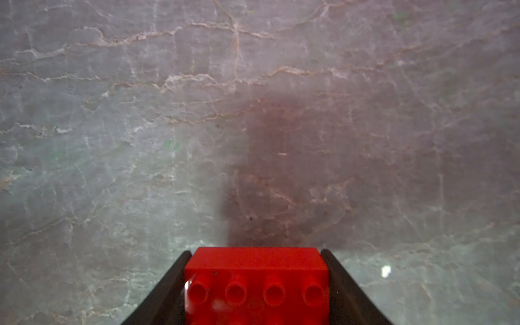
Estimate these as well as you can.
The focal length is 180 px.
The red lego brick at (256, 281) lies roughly 2.3 cm from the fingertips.
